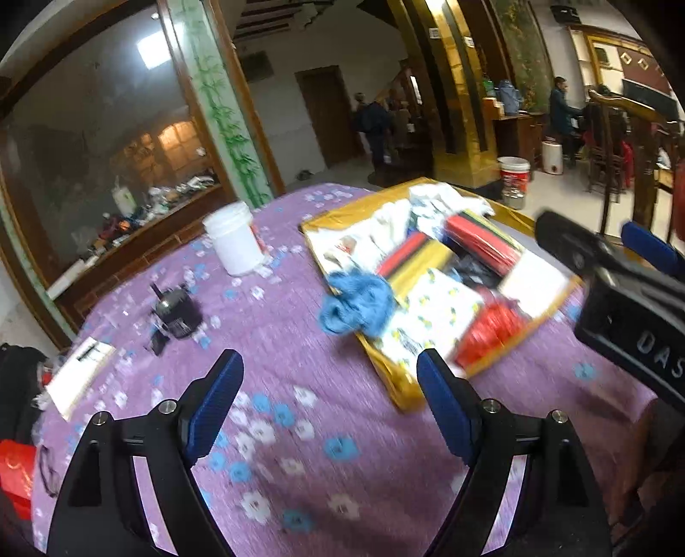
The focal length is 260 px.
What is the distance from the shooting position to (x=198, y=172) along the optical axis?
3.771 feet

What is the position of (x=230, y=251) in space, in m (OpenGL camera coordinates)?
(-0.161, 0.048, -0.411)

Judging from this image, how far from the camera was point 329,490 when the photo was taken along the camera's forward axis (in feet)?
0.445

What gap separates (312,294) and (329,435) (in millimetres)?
185

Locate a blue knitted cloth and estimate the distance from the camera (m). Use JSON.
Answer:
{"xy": [358, 302], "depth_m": 0.174}

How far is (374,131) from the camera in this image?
9.269 feet

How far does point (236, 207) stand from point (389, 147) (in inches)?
126.39

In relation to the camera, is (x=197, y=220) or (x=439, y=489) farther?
(x=197, y=220)

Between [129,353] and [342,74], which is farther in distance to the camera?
[342,74]

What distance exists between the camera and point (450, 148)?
5.839ft

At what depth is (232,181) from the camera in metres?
1.284

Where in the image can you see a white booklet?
(79,379)

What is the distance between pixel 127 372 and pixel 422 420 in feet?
1.298

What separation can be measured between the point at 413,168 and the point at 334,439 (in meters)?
2.982

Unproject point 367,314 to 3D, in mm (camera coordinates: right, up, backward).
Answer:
(26, -22, -172)

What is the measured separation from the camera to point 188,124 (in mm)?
1019

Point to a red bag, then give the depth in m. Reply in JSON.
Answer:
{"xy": [492, 332], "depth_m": 0.161}

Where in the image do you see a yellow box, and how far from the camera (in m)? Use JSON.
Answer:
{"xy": [398, 392], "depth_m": 0.150}

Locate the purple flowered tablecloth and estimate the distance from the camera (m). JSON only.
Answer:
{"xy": [278, 343], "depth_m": 0.273}

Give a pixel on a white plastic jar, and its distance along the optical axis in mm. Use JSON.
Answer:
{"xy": [233, 238], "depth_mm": 402}

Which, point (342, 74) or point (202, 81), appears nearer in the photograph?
point (202, 81)

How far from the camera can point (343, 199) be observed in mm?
587

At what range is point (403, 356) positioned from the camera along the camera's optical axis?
166mm
